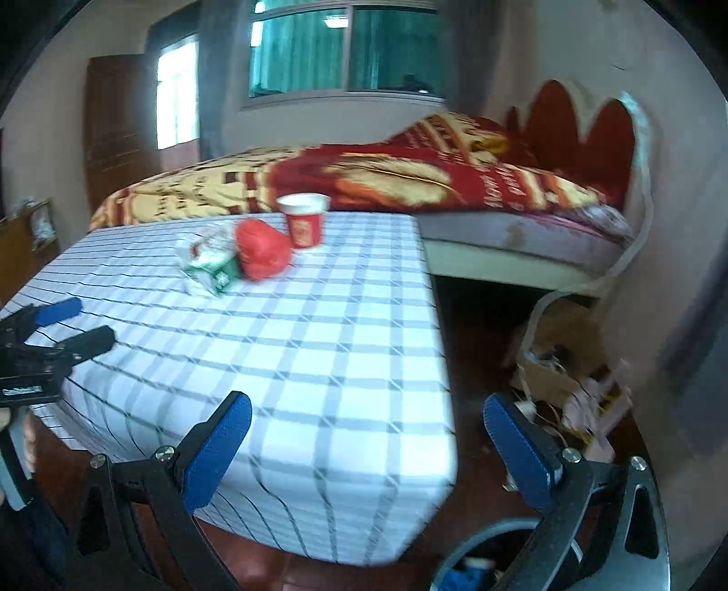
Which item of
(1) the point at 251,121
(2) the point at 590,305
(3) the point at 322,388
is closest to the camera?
(3) the point at 322,388

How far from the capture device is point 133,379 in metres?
0.194

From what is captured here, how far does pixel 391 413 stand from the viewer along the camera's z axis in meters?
0.188

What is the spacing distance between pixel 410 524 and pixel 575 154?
1294 mm

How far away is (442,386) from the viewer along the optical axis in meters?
0.206

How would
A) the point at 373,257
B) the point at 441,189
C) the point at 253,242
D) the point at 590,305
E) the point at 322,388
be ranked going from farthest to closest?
the point at 590,305 > the point at 441,189 > the point at 373,257 > the point at 253,242 > the point at 322,388

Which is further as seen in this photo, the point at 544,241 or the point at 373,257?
the point at 544,241

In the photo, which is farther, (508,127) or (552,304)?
(508,127)

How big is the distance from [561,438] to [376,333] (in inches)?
27.19

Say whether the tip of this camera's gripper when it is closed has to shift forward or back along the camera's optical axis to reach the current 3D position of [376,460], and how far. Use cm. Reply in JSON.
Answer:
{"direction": "forward", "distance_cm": 3.1}

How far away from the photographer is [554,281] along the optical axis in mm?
696

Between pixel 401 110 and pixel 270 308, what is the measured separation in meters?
1.977

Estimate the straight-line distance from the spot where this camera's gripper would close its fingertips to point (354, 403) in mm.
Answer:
72

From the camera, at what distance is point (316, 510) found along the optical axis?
20.8 centimetres

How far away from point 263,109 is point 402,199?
1894 millimetres

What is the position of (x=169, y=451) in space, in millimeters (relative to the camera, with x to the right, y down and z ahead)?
(-61, 43, 62)

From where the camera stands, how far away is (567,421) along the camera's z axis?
0.599m

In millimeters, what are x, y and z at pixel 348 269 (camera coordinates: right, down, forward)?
(-24, -58, 365)

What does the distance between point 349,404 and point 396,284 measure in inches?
7.02

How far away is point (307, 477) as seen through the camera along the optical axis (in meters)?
0.158

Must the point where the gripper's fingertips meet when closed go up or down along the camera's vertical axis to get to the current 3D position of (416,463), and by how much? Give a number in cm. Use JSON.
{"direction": "down", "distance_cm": 5.9}

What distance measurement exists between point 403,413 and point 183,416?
0.170m

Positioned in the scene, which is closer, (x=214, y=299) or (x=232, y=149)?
(x=214, y=299)

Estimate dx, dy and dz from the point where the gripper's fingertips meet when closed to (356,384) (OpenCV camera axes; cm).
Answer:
(-0.9, 1.8, 8.0)

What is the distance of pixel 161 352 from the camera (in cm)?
22.9

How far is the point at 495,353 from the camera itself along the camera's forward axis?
860 millimetres

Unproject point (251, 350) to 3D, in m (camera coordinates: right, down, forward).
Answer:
(-0.105, 0.034, 0.238)
